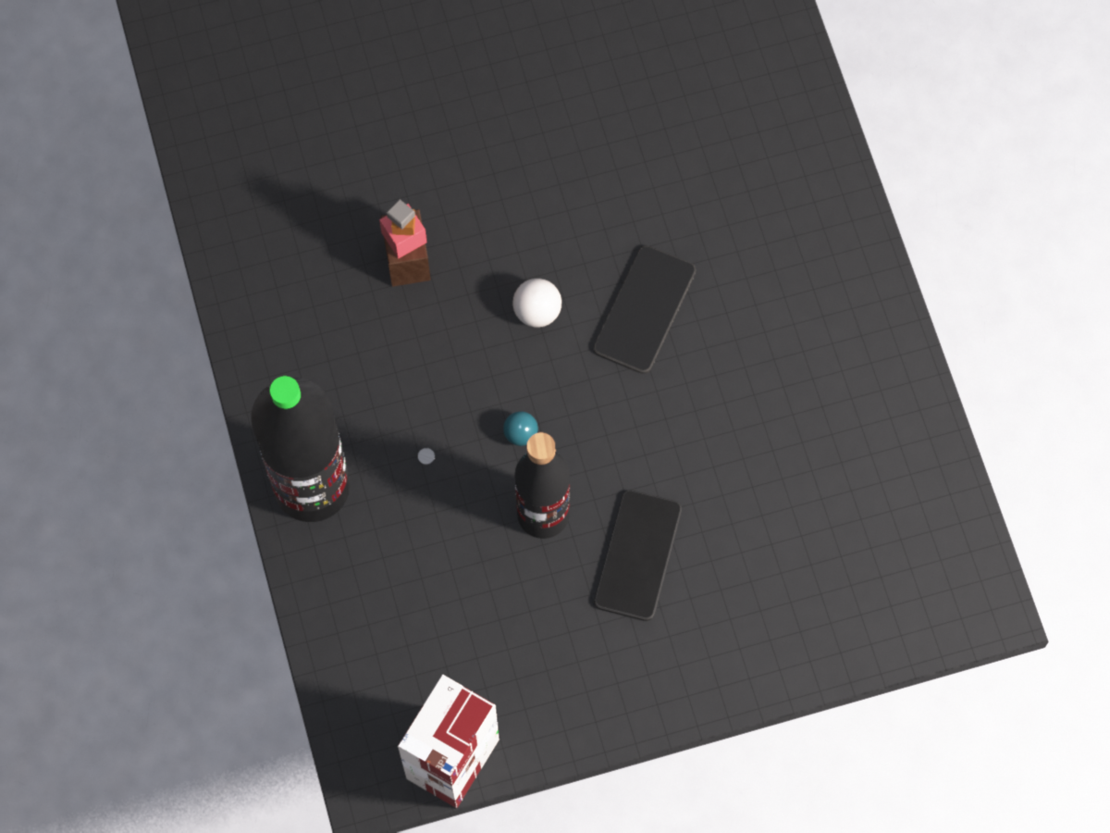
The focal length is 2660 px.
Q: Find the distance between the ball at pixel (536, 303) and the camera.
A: ~3.09 metres
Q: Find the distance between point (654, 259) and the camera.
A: ~3.15 metres
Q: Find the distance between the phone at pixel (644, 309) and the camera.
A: ~3.13 metres
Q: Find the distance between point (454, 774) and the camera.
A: ~2.80 metres
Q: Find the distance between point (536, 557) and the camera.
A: ~3.04 metres
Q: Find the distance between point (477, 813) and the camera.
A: ~3.55 metres
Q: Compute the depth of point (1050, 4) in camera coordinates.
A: ~3.96 metres
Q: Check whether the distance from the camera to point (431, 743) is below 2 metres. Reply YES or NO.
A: NO
